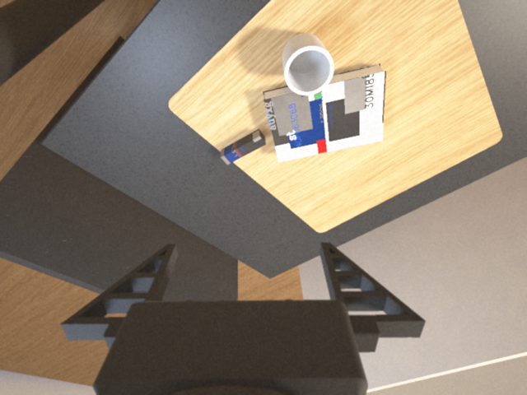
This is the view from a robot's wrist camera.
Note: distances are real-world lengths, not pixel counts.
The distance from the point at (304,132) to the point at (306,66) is 3.8 in.
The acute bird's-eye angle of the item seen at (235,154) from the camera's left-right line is 31 degrees.
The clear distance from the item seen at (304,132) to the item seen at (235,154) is 0.5 in.
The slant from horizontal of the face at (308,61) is 0 degrees.
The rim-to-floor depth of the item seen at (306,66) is 2.1 in.
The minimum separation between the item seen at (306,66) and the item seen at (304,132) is 0.3 in.
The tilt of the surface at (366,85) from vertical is 90 degrees.
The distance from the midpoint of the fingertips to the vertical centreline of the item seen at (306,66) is 3.3 in.
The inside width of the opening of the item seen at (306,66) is 2.1 in.
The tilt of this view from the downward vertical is 45 degrees.
